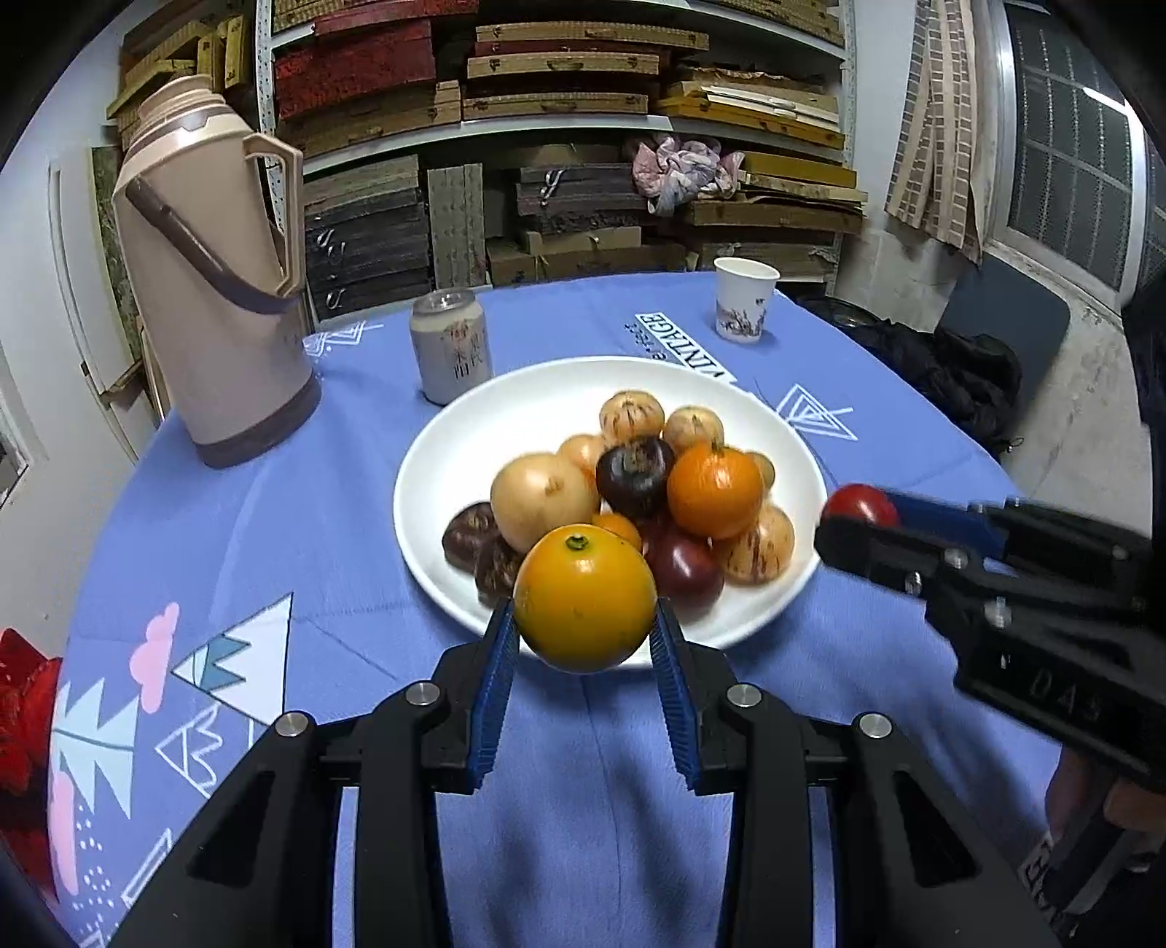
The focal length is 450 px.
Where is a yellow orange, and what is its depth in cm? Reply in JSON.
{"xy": [585, 596], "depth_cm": 9.8}
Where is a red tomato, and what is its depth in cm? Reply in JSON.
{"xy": [861, 504], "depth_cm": 12.2}
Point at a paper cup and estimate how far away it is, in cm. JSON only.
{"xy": [745, 297], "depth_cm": 41.7}
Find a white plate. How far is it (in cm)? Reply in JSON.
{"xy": [438, 467], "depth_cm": 27.9}
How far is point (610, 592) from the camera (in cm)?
10.0
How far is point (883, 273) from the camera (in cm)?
124.3
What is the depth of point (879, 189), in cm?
106.9
